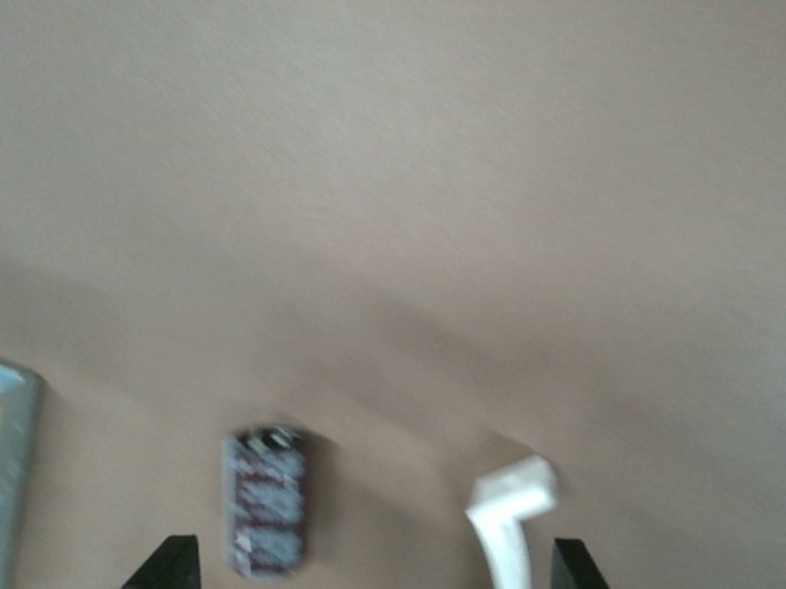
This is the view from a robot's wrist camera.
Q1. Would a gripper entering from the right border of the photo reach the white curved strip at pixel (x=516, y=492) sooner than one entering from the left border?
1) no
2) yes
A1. 2

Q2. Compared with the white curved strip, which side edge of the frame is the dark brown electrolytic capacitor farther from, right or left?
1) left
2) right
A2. 2

